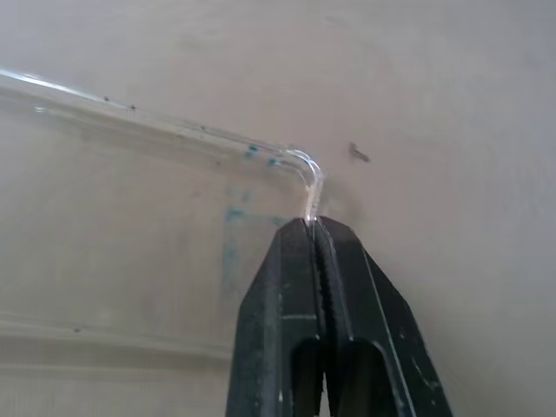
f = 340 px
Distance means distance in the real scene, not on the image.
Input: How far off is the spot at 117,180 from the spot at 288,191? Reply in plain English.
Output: The distance of the spot at 288,191 from the spot at 117,180 is about 52 millimetres.
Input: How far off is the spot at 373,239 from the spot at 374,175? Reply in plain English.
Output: The distance of the spot at 374,175 from the spot at 373,239 is about 23 millimetres.
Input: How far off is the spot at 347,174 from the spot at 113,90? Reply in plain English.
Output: The distance of the spot at 113,90 from the spot at 347,174 is about 77 millimetres.
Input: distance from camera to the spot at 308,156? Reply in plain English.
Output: Along the camera's viewing axis, the spot at 308,156 is 112 millimetres out.
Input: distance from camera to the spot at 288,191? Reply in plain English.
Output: From the lens, the spot at 288,191 is about 111 millimetres away.
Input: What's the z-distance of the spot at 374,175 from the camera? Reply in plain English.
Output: Relative to the camera, the spot at 374,175 sits at a depth of 116 millimetres.
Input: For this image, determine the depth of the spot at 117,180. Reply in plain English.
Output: In this image, the depth of the spot at 117,180 is roughly 100 millimetres.
